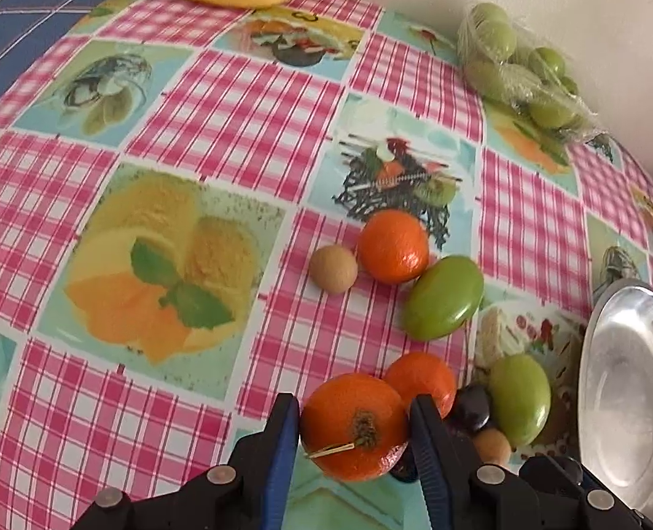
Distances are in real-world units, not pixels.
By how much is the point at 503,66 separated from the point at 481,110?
5.1 cm

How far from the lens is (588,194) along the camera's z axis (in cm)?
31.2

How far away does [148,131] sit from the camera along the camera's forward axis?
22.4cm

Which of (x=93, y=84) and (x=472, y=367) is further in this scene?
(x=93, y=84)

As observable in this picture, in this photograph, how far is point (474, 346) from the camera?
21.3 cm

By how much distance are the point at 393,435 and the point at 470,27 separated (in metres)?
0.366

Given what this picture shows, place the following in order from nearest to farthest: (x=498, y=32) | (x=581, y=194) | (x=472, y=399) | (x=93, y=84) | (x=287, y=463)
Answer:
(x=287, y=463) → (x=472, y=399) → (x=93, y=84) → (x=498, y=32) → (x=581, y=194)

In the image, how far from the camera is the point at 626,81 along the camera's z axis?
0.336 metres

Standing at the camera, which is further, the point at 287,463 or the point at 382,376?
the point at 382,376

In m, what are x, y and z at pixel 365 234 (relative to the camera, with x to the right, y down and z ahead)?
(0.020, -0.016, 0.197)

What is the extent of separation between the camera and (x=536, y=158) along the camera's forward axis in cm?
30.8

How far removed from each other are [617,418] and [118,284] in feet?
1.192

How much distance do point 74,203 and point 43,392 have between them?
0.365 feet

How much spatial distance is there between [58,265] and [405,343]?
20.3 centimetres

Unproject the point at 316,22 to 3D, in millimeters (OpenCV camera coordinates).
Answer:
(-14, -245, 323)

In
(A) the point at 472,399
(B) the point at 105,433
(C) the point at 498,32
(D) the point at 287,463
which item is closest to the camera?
(D) the point at 287,463

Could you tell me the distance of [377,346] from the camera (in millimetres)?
199

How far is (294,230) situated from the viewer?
8.53 inches

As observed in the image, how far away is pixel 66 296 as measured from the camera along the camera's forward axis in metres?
0.169

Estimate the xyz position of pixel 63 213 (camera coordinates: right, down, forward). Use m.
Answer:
(-0.159, -0.036, 0.187)

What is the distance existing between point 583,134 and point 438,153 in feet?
0.652

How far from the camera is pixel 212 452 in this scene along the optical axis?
0.156 metres

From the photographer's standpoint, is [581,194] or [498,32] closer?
[498,32]
